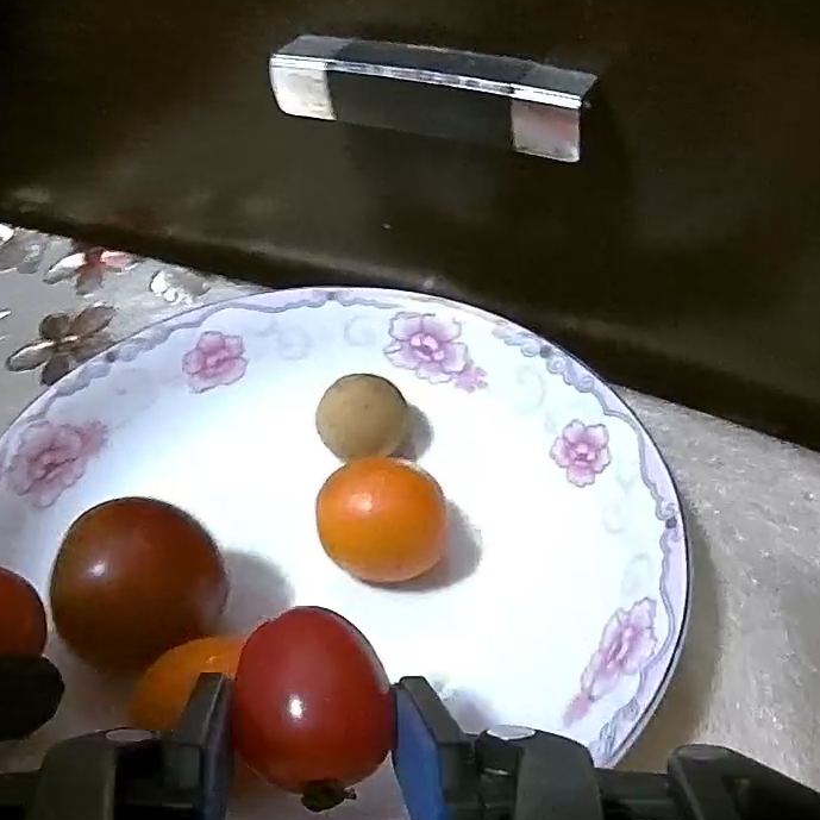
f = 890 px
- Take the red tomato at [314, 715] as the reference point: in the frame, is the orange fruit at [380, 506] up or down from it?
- up
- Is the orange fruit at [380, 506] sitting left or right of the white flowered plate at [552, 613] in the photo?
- left
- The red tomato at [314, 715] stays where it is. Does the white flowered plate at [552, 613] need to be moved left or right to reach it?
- left
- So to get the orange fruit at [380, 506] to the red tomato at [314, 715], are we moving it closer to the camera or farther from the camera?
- closer
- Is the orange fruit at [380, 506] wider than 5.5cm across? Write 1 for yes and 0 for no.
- 0
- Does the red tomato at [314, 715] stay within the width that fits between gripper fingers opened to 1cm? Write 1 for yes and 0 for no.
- 0
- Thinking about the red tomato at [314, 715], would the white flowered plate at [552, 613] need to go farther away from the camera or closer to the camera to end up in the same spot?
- closer
